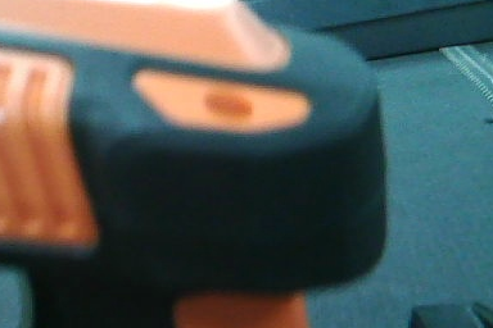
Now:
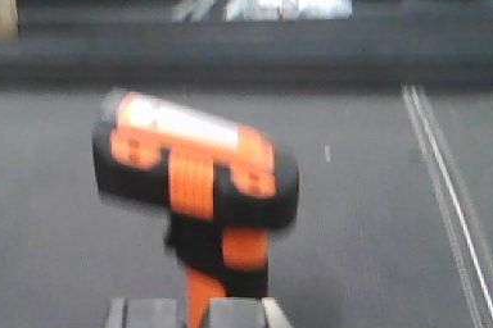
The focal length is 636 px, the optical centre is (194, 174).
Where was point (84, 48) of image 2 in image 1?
hidden
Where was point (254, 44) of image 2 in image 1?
hidden
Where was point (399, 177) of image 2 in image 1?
[481, 149]
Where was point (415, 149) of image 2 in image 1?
[489, 109]
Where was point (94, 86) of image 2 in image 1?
hidden
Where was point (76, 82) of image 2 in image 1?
hidden
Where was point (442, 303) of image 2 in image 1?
out of view
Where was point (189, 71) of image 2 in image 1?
hidden
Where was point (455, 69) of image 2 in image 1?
out of view
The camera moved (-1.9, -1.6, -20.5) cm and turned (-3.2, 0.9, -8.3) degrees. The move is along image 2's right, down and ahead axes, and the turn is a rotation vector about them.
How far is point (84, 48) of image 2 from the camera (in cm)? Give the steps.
Same point in image 1: hidden, so can't triangulate
Estimated depth ≈ 90.6 cm
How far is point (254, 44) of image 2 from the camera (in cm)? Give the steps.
Same point in image 1: hidden, so can't triangulate
Estimated depth ≈ 86.1 cm
